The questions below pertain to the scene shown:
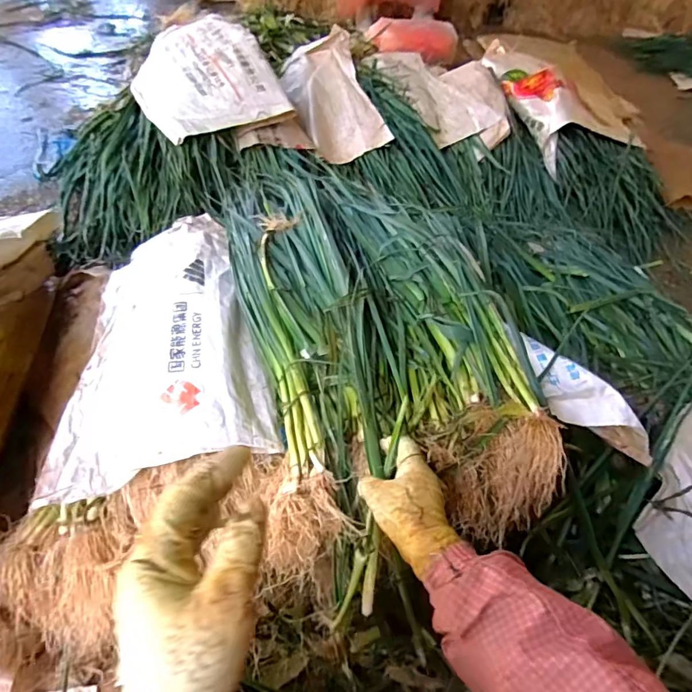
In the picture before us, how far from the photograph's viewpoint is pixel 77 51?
1921 millimetres

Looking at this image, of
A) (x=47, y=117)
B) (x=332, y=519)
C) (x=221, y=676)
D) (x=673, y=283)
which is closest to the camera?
(x=221, y=676)

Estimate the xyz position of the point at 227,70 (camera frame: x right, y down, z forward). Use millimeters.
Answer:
(-283, -659, 1093)

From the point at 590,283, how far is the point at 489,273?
283 millimetres

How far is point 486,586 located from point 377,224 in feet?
2.060

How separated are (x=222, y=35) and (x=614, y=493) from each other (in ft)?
4.380

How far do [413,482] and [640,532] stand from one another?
1.684 ft

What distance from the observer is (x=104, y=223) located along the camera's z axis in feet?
3.611

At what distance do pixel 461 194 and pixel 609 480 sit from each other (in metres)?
0.816

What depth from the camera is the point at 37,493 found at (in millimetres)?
506

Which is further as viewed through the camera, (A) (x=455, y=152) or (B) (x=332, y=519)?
(A) (x=455, y=152)

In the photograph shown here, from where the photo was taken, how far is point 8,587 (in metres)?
0.547

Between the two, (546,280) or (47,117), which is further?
(47,117)

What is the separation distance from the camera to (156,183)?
1072 millimetres

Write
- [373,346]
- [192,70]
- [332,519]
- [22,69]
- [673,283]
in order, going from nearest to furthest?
[332,519] → [373,346] → [192,70] → [673,283] → [22,69]

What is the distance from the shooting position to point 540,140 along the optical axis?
4.476ft

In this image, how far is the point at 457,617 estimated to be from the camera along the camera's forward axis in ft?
1.114

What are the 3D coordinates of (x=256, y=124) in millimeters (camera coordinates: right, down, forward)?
(-217, -536, 1106)

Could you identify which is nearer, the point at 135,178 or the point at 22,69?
the point at 135,178

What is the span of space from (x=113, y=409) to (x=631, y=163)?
1502mm

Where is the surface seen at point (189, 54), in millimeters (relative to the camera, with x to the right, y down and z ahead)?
(-396, -737, 1155)

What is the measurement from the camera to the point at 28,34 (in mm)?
2026

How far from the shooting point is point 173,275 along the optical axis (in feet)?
2.494
